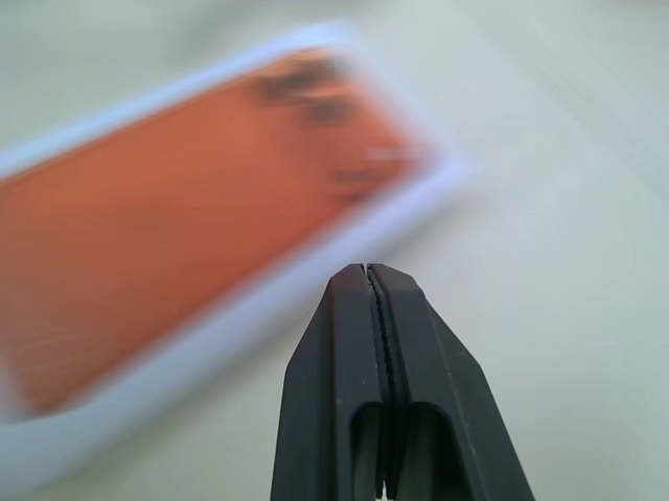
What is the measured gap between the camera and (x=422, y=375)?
0.06 meters

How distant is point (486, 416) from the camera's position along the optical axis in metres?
0.06

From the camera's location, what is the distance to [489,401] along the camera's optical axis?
6.2cm

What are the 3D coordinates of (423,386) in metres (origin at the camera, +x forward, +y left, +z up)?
(0.060, -0.014, -0.020)

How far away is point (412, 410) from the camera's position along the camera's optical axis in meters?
0.06

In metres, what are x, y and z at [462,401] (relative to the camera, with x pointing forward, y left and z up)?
(0.060, -0.020, -0.022)

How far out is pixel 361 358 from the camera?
0.06 meters

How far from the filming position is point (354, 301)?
2.95 inches

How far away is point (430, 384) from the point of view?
6.0 cm

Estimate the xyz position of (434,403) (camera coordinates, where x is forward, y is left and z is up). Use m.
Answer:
(0.058, -0.015, -0.022)

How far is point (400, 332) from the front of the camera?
6.8 cm

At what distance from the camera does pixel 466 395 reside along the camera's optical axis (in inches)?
2.42
